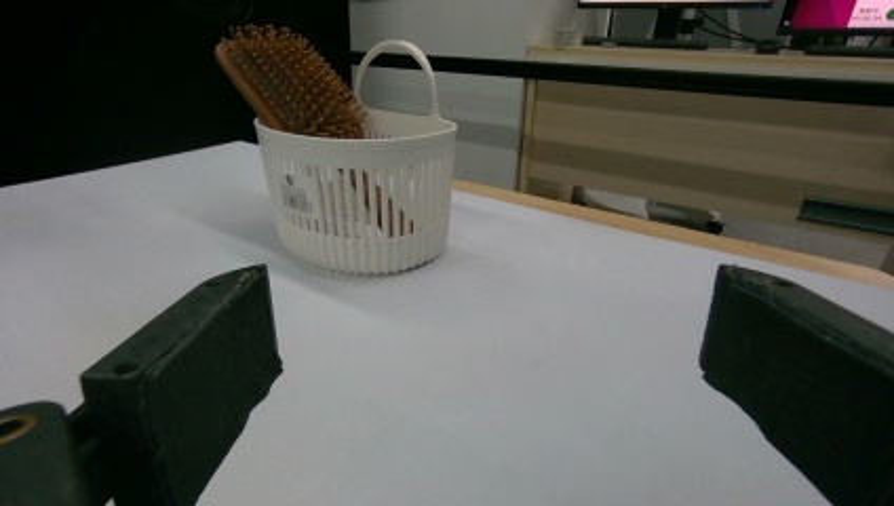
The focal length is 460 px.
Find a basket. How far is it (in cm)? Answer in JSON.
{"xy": [359, 188], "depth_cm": 30.3}
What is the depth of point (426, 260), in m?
0.35
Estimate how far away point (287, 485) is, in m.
0.18
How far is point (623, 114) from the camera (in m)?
1.34
